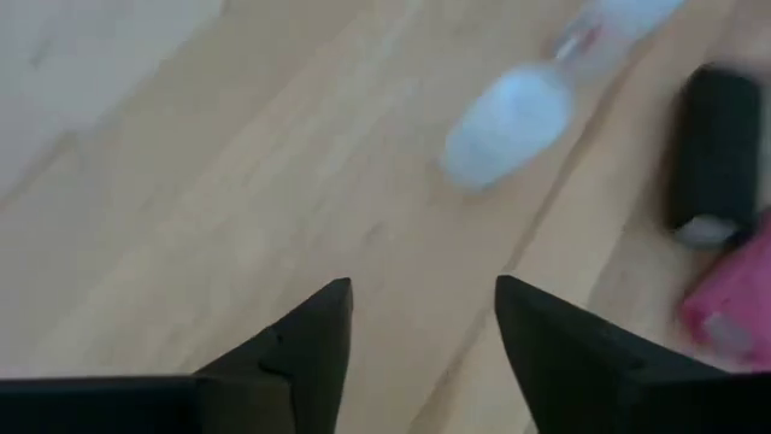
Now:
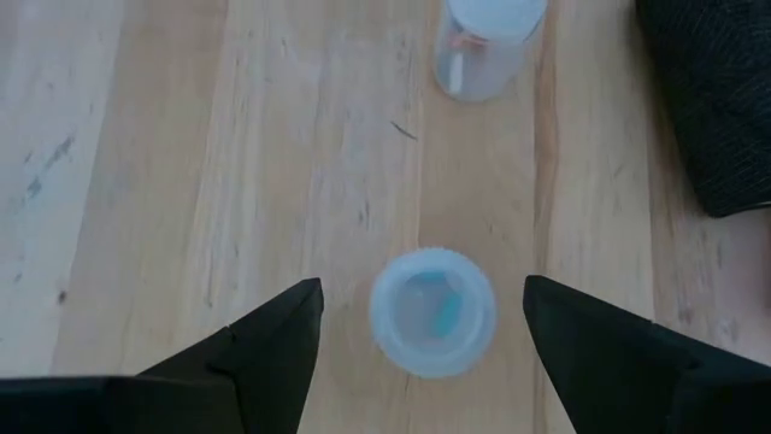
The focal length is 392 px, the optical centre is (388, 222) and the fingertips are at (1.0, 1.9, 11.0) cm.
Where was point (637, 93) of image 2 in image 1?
[658, 143]
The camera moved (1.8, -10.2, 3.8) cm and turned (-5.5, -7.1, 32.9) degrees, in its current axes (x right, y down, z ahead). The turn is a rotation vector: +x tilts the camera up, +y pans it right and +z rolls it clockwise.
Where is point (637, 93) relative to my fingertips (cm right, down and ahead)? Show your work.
In image 1: (658, 143)
Lens distortion: small
Corrected for the turn = (658, 143) rotated by (5.5, 7.1, -32.9) degrees = (635, -74)
Disparity in y = -74 - 93 = -167 px
Pixels from centre = -74 - 222 = -296 px
Depth = (focal length * move down - pixels from centre * move ahead) / disparity = (392 * (-10.2) - (-296) * 3.8) / (-167) = (-3998.4 - (-1124.8)) / (-167) = -2873.6 / (-167) = 17.2 cm
Right of the camera ~ 11.1 cm
Down from the camera ~ -5.7 cm
From the fingertips = (right, down, depth) - fingertips = (11.1, -5.7, 17.2) - (1.0, 1.9, 11.0) = (10.1, -7.6, 6.2) cm
Between the fingers? no
